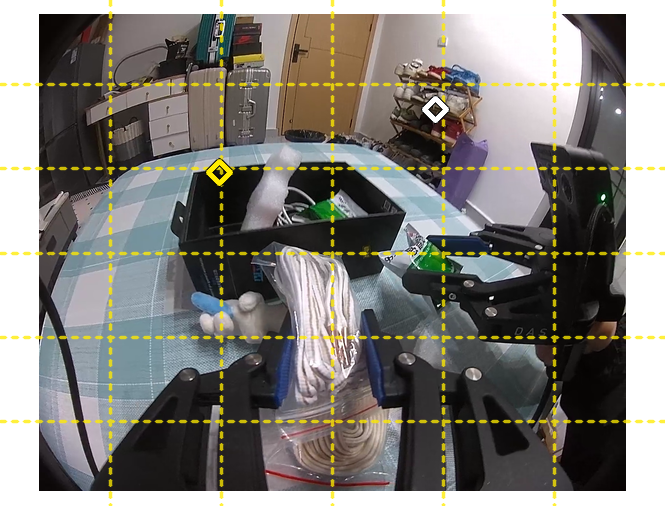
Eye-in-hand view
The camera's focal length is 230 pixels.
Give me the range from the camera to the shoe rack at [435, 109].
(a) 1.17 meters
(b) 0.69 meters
a
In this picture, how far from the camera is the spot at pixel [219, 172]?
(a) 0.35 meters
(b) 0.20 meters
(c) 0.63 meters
b
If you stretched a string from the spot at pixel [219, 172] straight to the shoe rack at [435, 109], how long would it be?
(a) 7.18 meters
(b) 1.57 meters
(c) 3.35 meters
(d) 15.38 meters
b
